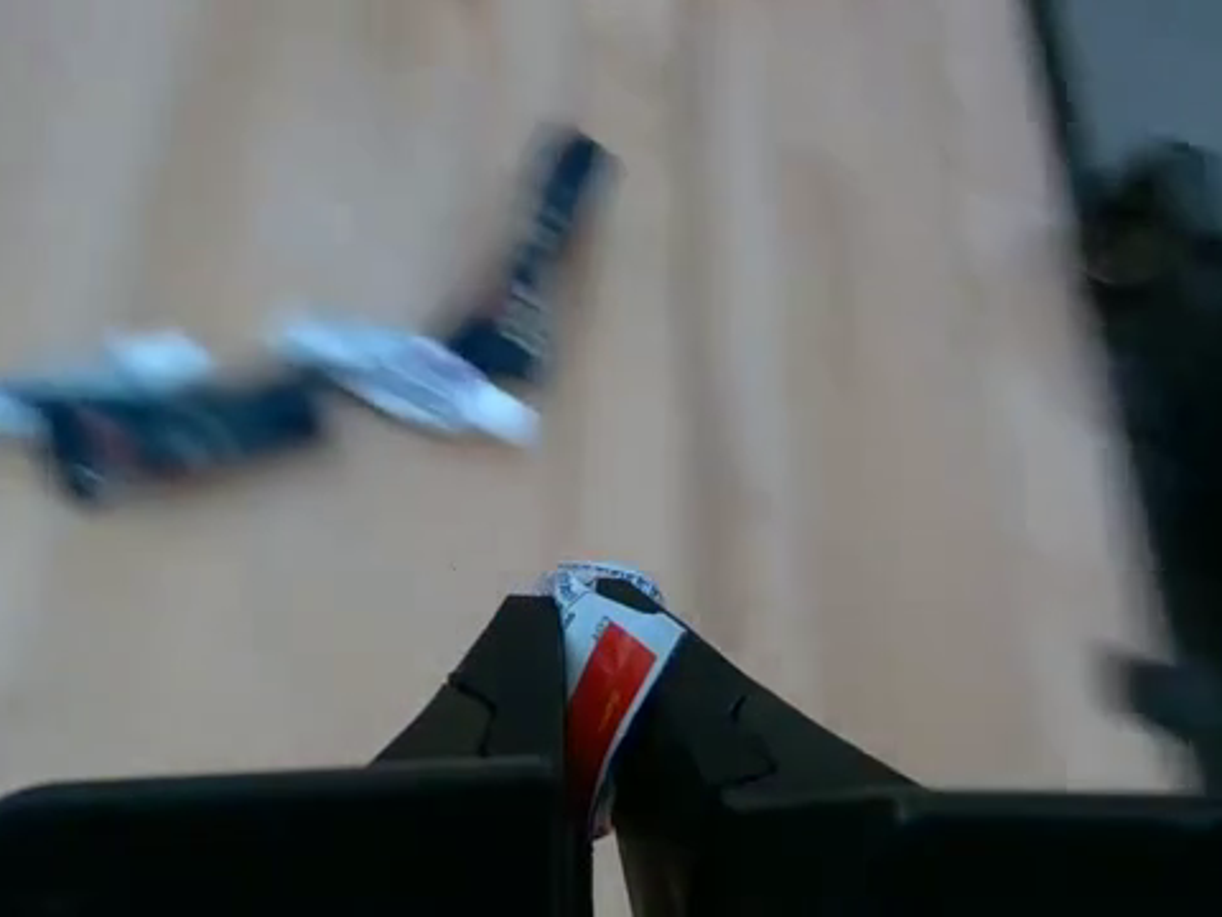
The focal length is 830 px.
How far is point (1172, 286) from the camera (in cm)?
35.1
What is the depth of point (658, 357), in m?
0.348
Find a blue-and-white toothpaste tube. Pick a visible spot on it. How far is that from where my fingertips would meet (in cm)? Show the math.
Where the fingertips would meet: pixel (580, 612), depth ≈ 11.0 cm
Blue-and-white toothpaste tube: pixel (380, 360), depth ≈ 31.6 cm
Ahead = object depth − fingertip depth = 31.6 − 11.0 = 20.6 cm
Right of the fingertips ≈ -5.7 cm
Down from the fingertips ≈ -6.0 cm
Total distance = √(ahead² + right² + down²) = √(20.6² + (-5.7)² + (-6.0)²) = 22.2 cm
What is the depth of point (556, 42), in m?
0.400
